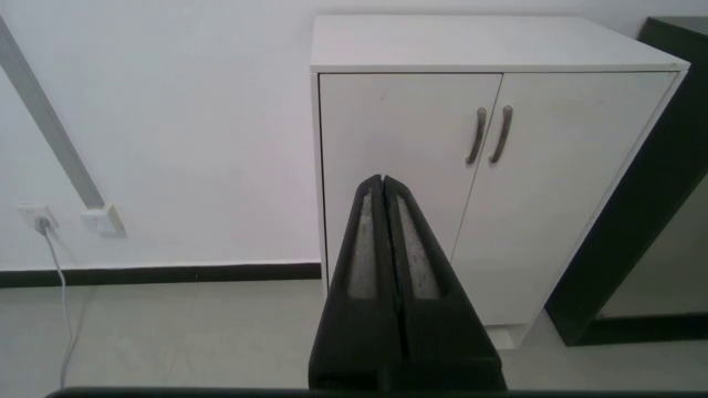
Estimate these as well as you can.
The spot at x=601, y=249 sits 861mm from the camera.
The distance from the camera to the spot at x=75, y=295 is 1104mm.
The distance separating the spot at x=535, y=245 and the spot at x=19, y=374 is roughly 1312mm.
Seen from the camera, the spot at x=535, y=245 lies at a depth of 725mm.
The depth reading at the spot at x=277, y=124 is 821mm.
